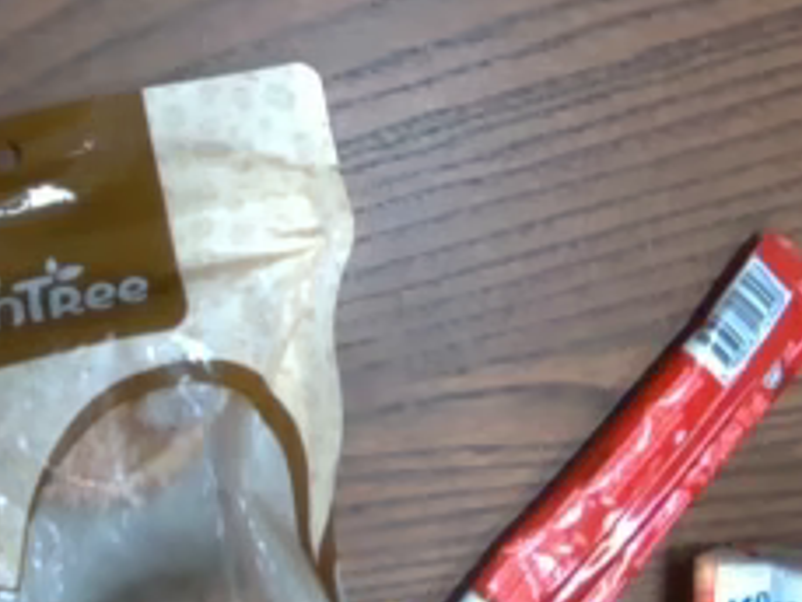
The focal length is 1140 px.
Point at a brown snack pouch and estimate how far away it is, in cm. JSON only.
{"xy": [8, 341], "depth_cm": 25.3}
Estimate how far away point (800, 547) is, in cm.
30.5
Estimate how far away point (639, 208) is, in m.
0.31
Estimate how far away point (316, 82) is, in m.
0.29
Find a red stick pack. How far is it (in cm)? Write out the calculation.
Location: (562, 568)
Opposite edges: (575, 463), (664, 537)
Span in the image = sqrt((664 - 575)**2 + (537 - 463)**2) = 116 px
Actual span ~ 3.0 cm
Depth = focal length * actual span / span in the image = 1140 * 3.0 / 116 = 29.5 cm
